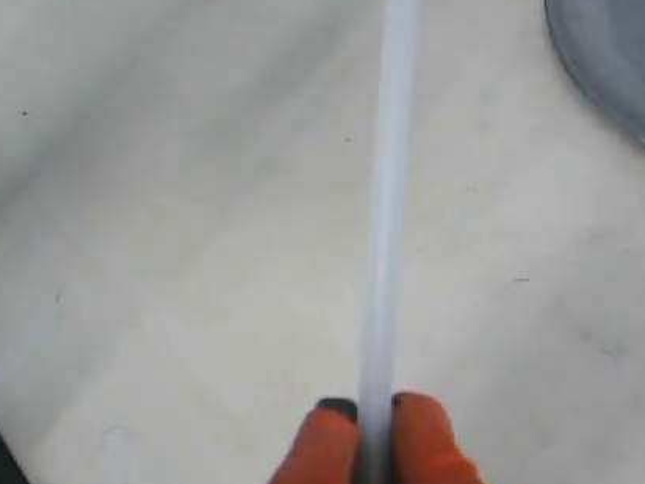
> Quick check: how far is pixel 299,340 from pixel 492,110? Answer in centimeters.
15 cm.
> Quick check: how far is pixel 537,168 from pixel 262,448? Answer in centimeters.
18 cm.
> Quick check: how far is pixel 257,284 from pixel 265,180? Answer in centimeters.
6 cm.
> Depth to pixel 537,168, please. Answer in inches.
14 in.
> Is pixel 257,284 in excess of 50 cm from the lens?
Nope.
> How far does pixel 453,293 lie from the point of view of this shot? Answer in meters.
0.34 m.
